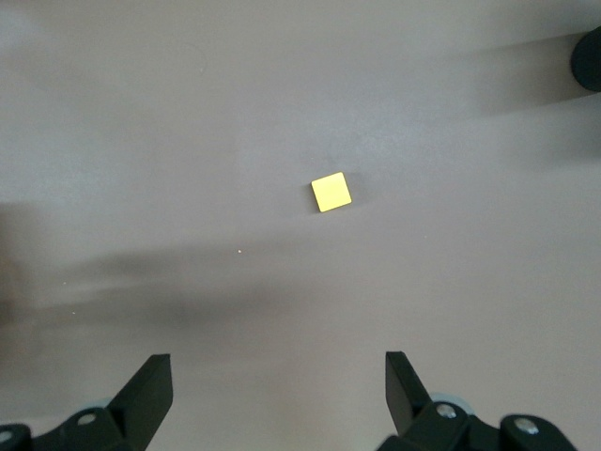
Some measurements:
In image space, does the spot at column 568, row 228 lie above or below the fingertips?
above

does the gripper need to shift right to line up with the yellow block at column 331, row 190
yep

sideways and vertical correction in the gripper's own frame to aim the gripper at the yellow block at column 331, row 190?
right 5.7 centimetres / up 7.0 centimetres

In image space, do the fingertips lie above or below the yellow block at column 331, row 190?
below

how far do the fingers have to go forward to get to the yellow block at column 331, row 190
approx. 39.8 centimetres

